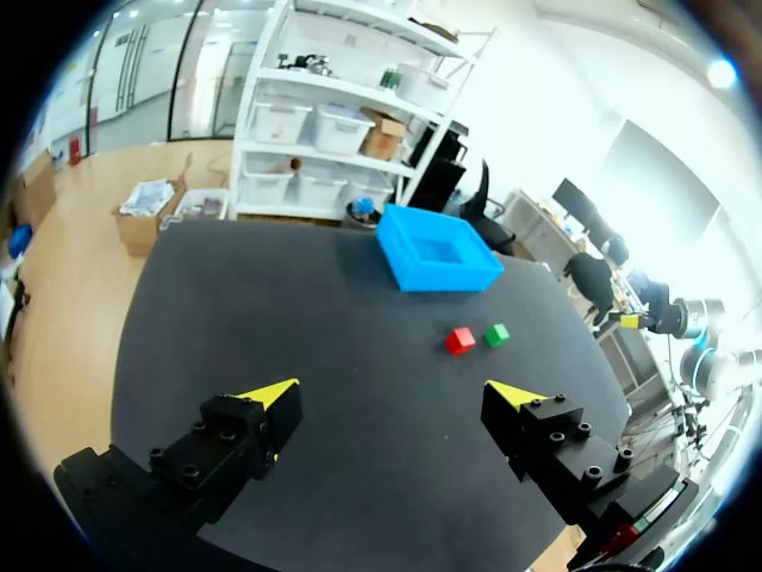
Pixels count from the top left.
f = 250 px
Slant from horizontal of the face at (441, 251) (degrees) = 4
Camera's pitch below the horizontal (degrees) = 41
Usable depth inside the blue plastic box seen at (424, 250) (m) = 0.067
